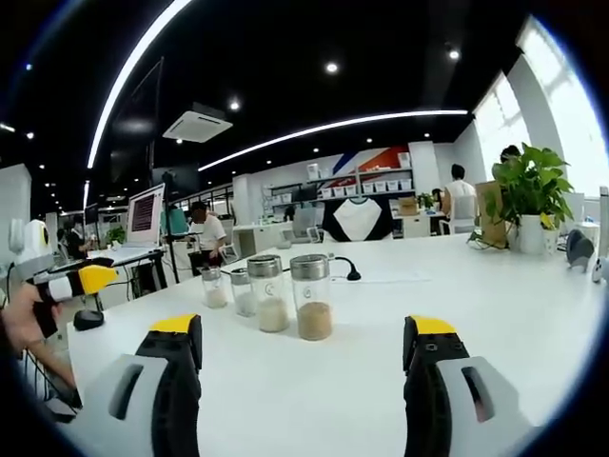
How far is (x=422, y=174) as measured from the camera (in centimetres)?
409.7

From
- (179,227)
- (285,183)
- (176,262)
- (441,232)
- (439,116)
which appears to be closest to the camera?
(179,227)

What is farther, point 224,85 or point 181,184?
point 224,85

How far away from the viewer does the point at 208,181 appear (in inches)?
227.37

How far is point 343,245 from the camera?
3.306 feet

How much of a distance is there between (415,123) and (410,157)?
2.957 feet

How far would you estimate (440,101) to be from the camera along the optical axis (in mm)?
2467

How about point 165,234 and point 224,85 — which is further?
point 224,85

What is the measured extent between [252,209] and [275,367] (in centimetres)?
586.9

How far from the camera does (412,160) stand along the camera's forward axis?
164.95 inches

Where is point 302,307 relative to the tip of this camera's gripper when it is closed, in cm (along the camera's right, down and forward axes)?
(-1.2, 5.6, 13.6)

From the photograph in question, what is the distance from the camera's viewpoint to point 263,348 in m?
0.248

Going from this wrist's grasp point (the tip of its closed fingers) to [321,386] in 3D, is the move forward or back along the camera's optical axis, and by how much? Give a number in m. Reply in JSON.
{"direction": "forward", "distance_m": 0.040}

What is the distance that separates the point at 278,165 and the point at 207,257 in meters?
4.190

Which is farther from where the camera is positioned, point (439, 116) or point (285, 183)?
point (285, 183)

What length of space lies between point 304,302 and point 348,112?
395.1 centimetres

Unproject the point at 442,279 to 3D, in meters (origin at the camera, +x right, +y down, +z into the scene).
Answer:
(0.330, 0.122, 0.383)

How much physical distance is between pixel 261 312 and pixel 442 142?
18.742 ft

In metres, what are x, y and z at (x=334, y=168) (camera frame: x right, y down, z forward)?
(0.853, -1.590, 5.210)

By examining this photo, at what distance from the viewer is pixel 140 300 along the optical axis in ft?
1.322

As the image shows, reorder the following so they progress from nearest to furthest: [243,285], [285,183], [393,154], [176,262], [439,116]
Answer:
[243,285] < [176,262] < [439,116] < [393,154] < [285,183]

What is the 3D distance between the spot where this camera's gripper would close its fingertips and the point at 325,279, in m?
0.135

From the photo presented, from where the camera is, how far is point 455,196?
183.4cm

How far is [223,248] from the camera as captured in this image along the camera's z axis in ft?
7.707

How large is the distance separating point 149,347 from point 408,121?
192.93 inches

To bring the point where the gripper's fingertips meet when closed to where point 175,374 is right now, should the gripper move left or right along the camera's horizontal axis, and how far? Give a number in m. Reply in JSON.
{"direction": "left", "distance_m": 0.061}

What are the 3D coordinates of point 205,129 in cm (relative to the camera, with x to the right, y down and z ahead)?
(-159.5, -160.3, 272.4)
